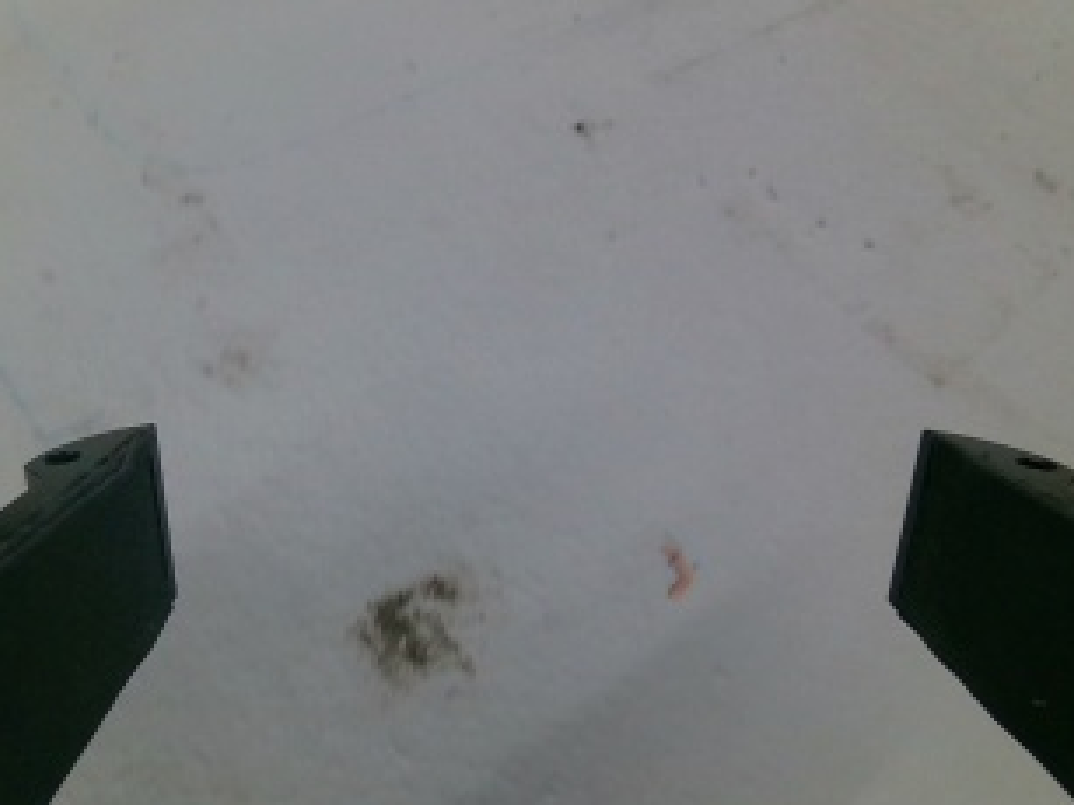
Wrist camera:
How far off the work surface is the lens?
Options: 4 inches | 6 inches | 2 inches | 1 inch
6 inches
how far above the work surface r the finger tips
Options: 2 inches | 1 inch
2 inches
